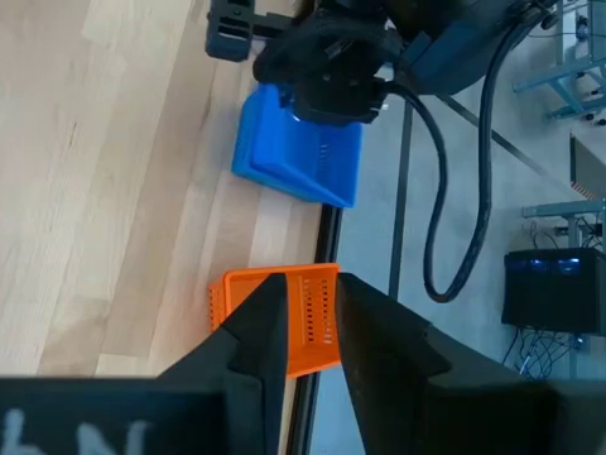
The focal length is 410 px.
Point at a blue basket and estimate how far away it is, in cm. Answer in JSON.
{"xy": [296, 153], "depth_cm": 52.1}
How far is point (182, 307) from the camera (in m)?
0.431
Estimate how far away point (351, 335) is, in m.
0.090
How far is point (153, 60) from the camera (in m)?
0.433
